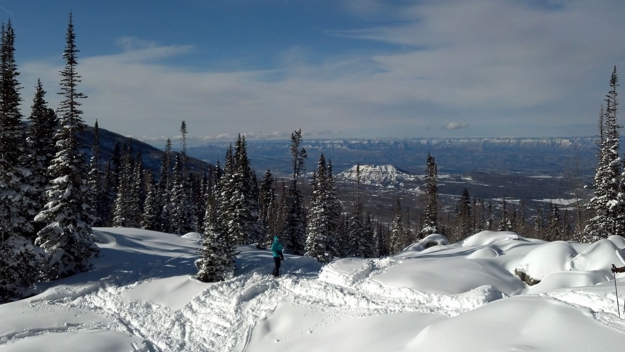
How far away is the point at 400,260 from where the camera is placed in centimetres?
1867

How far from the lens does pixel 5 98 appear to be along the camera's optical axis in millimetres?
20078

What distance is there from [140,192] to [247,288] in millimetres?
54029

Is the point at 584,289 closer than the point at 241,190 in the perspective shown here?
Yes

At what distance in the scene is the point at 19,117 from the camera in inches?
802

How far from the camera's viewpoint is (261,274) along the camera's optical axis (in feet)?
58.8

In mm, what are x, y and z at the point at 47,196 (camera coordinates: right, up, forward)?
(-15186, -1198, 21312)

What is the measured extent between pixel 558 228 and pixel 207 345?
62625 millimetres

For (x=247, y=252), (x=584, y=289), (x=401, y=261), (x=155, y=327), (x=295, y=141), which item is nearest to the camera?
(x=584, y=289)

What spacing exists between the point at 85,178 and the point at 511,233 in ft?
99.3

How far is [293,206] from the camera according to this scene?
38.7 m

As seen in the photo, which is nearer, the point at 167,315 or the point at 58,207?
the point at 167,315

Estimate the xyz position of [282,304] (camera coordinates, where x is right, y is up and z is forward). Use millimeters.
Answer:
(-1151, -4865, 14102)

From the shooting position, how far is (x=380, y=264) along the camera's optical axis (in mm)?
17312

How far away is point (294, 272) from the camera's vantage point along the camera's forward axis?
17969mm

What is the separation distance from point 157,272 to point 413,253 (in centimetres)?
1761

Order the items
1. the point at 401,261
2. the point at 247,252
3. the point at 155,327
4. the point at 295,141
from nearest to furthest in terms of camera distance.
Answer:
the point at 155,327 → the point at 401,261 → the point at 247,252 → the point at 295,141

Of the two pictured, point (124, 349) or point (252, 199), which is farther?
point (252, 199)

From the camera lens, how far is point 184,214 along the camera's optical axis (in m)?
49.5

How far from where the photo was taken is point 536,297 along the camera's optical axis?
10227 millimetres

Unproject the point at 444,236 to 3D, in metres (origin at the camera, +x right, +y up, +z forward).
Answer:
(14.09, -6.45, 39.81)

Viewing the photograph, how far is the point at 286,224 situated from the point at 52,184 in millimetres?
21648

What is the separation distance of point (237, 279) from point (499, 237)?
68.3 feet
